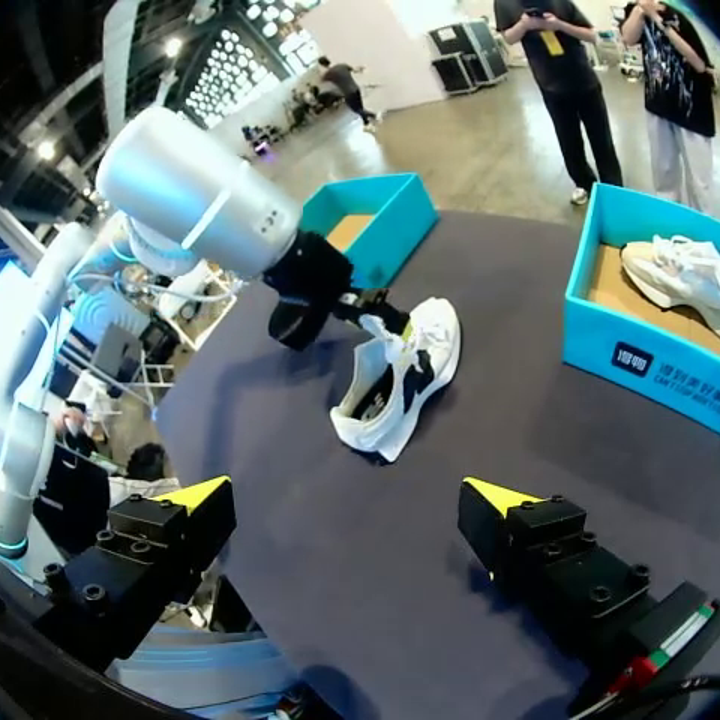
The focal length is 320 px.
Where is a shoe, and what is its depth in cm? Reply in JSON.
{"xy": [398, 374], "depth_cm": 42.5}
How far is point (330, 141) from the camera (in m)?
4.510
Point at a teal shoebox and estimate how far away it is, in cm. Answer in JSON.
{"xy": [375, 218], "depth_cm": 59.1}
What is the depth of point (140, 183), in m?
0.174
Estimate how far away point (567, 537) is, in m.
0.062
